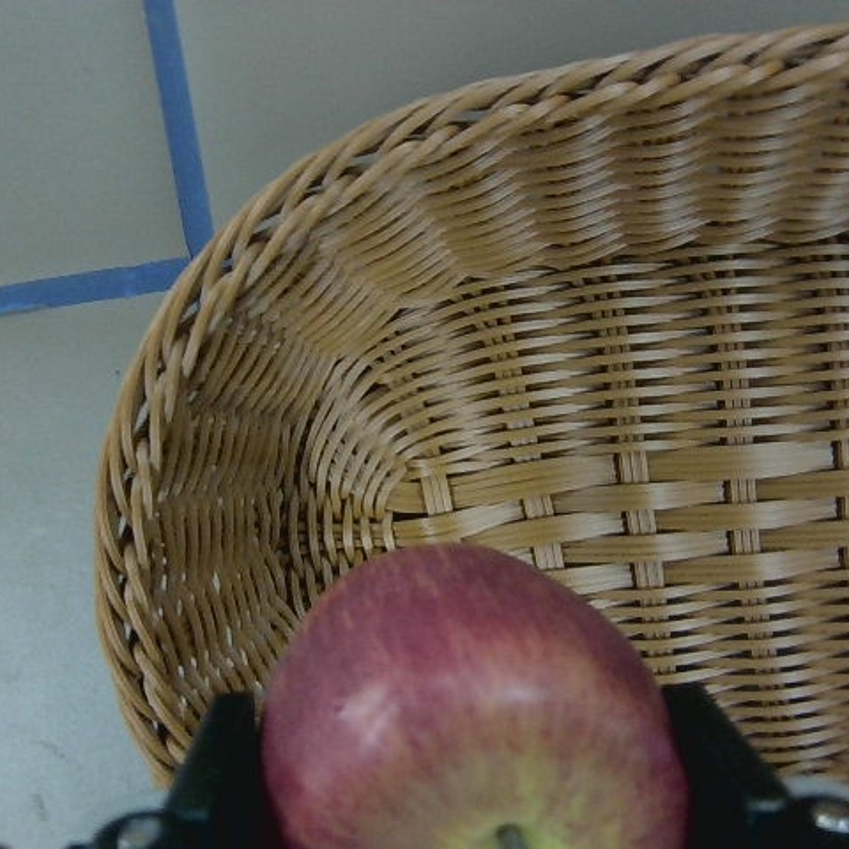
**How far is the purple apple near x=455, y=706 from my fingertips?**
roughly 3.6 centimeters

